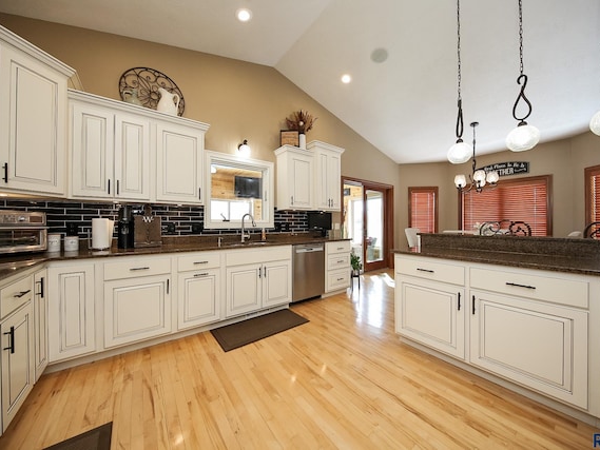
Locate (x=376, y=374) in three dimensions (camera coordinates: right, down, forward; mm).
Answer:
(596, 1151, 1789)

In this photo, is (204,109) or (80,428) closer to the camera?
(80,428)

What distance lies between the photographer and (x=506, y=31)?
2639 millimetres

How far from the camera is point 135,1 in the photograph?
7.46ft

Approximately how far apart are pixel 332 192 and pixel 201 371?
3.07 meters

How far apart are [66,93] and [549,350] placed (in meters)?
3.95

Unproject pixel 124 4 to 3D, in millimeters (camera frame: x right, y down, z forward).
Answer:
(-1694, -2141, 2287)

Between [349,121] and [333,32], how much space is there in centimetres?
184

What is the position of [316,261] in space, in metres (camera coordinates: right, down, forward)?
(0.26, 0.54, 3.43)

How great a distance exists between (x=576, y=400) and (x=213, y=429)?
2.07m

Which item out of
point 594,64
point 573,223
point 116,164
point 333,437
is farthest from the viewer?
point 573,223

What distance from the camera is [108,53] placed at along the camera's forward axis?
2.53 metres

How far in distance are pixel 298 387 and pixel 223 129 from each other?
310 cm

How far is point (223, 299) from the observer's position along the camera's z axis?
2539mm

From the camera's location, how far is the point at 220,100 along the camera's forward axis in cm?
323

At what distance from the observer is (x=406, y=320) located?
2.14 metres

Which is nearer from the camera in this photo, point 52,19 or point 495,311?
point 495,311

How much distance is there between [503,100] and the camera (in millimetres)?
3560

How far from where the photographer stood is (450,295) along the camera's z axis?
1.83 m

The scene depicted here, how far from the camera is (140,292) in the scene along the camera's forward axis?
2072 millimetres

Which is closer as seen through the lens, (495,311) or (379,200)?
(495,311)

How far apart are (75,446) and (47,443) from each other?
6.3 inches

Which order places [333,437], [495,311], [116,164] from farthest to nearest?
[116,164] → [495,311] → [333,437]
